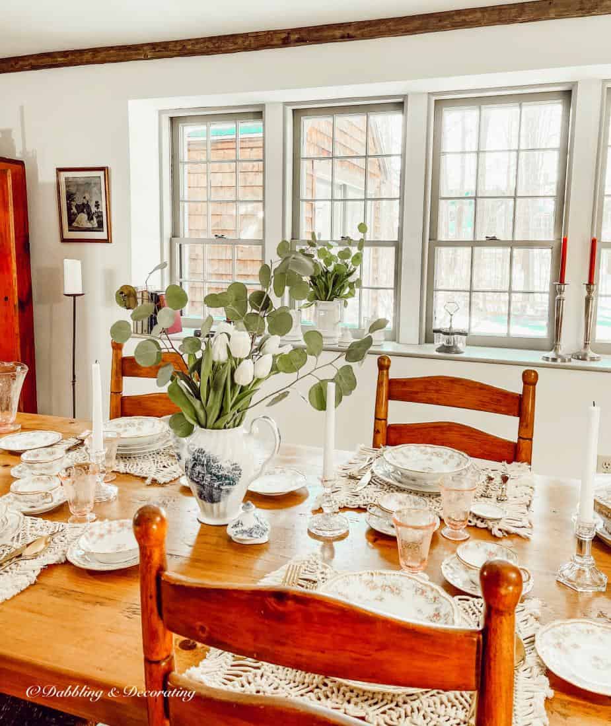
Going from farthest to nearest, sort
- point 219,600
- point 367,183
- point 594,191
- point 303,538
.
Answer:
point 367,183, point 594,191, point 303,538, point 219,600

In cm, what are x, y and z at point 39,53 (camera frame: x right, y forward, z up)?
(-147, 350, 172)

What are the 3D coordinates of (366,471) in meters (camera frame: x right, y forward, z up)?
(0.15, 1.59, -0.27)

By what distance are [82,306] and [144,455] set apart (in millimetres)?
2243

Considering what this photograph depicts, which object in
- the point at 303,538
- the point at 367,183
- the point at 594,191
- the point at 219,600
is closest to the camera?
the point at 219,600

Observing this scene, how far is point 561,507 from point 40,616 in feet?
3.51

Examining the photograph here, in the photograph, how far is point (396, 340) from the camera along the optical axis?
11.0 feet

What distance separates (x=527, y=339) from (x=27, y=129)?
301 centimetres

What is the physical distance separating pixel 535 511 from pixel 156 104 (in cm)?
306

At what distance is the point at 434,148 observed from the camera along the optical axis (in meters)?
3.21

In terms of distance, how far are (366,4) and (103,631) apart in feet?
8.87

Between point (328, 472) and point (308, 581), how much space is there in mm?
296

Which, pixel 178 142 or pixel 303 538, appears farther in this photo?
pixel 178 142

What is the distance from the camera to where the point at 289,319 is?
1.28 meters

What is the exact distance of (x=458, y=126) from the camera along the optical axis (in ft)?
10.4

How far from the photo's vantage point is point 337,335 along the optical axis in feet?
10.5

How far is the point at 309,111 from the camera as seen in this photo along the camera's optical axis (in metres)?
3.42

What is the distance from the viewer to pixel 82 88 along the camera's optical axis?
3490mm

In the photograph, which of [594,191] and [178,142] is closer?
[594,191]

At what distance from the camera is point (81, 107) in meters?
3.51

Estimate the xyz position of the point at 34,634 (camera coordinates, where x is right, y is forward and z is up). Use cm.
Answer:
(-39, 91, -39)

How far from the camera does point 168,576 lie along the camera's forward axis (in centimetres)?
65

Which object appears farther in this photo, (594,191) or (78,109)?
(78,109)
